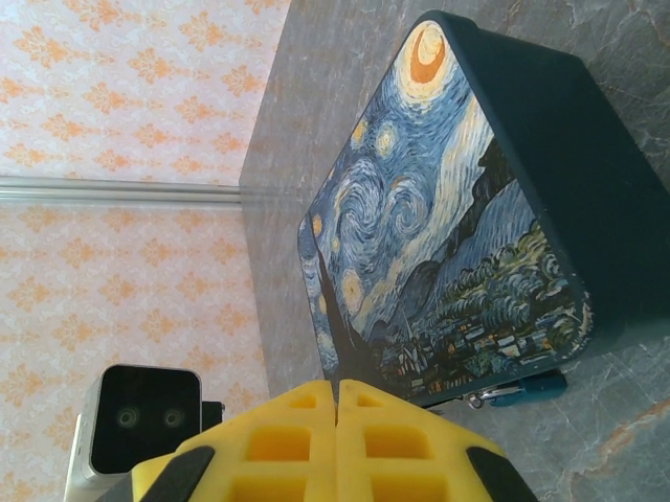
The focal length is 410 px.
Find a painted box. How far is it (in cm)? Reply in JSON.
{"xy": [485, 235], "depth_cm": 12.5}
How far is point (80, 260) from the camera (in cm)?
69.9
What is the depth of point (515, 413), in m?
0.21
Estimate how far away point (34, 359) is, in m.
0.61
